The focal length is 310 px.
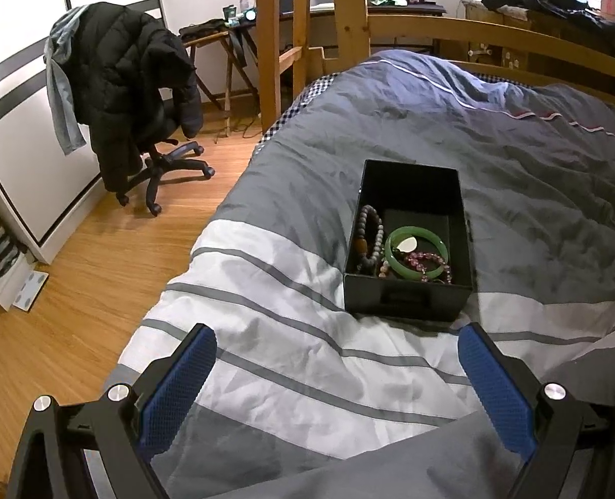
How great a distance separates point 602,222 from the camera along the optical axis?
0.318m

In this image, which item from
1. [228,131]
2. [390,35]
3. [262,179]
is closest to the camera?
[262,179]

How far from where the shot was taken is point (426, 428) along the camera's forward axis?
218mm

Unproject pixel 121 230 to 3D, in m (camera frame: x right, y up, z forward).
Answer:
(-0.974, 0.092, 1.413)

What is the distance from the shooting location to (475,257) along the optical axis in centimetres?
32.6

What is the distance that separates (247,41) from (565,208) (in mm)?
1910

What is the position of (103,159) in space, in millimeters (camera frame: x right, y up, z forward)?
(-897, 380, 1106)

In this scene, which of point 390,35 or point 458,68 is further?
point 390,35

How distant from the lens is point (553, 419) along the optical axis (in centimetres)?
5.0

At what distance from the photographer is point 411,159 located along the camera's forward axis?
1.403 feet

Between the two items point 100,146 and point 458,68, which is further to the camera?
point 100,146

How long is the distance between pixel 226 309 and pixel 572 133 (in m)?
0.692

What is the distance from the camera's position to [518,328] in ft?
0.840

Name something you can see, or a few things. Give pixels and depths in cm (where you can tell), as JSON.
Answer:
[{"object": "black open box", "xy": [463, 223], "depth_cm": 29.5}, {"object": "grey bead bracelet", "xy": [373, 232]}, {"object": "duvet", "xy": [570, 171], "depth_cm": 35.7}, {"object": "wooden-framed bed", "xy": [492, 29], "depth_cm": 62.2}, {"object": "black jacket", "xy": [126, 79], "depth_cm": 93.7}, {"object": "dark red bead bracelet", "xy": [428, 261]}]

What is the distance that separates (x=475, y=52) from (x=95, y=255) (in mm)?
2351

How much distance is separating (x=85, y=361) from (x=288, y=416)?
3.658ft

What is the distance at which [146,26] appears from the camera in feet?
2.764

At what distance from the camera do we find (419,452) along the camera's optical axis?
152mm
